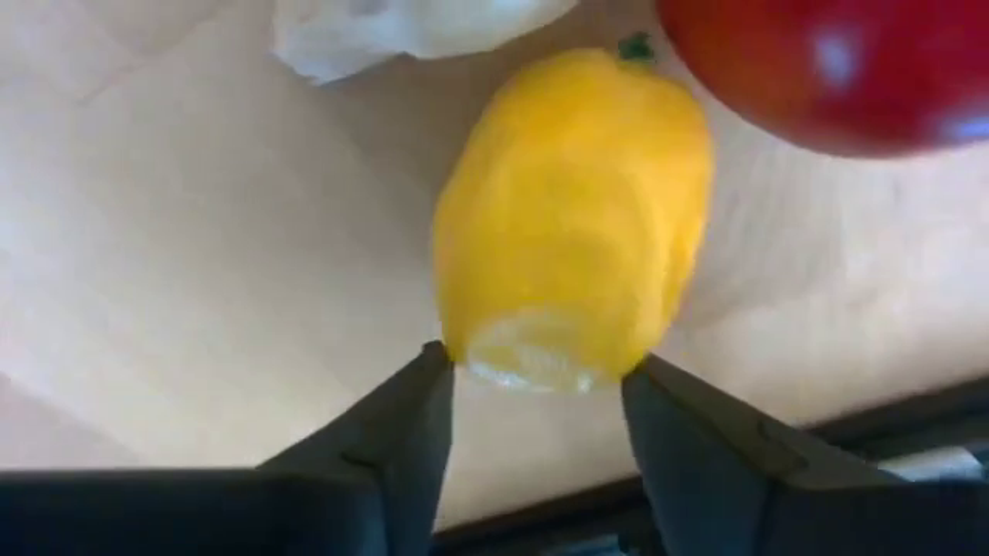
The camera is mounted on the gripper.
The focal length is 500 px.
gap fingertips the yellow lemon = 1.7 inches
